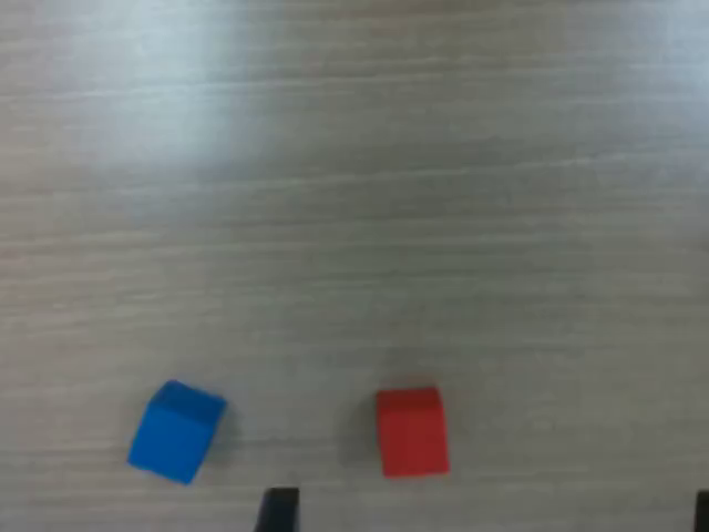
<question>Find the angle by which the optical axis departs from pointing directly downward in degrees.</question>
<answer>8°</answer>
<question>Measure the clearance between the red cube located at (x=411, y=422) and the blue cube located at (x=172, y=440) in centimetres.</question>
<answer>6.0 cm</answer>
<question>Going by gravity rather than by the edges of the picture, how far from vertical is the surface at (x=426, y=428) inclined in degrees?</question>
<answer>89°</answer>
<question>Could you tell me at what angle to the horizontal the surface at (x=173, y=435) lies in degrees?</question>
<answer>3°</answer>
